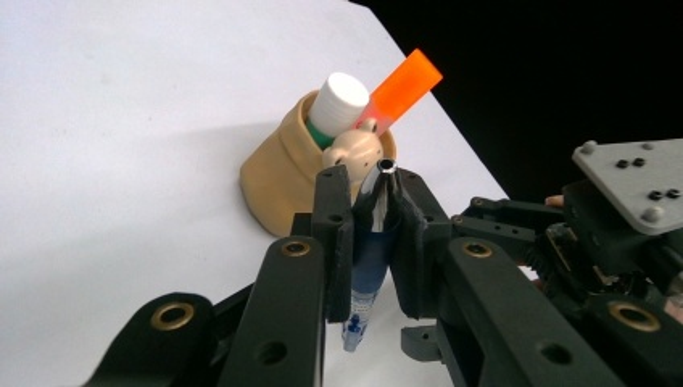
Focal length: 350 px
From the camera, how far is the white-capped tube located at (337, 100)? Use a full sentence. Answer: From the viewpoint of this photo, the white-capped tube located at (337, 100) is 18.0 cm away.
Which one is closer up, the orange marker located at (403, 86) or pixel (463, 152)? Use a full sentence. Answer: Of the orange marker located at (403, 86) and pixel (463, 152), the lower depth value goes to the orange marker located at (403, 86).
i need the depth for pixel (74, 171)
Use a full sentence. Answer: Measured from the camera, pixel (74, 171) is 18.7 cm away.
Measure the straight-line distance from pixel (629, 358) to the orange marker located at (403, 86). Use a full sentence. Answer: distance from pixel (629, 358) to the orange marker located at (403, 86) is roughly 18.4 cm
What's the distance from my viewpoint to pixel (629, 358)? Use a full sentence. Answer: Pixel (629, 358) lies at roughly 5.3 cm from the camera.
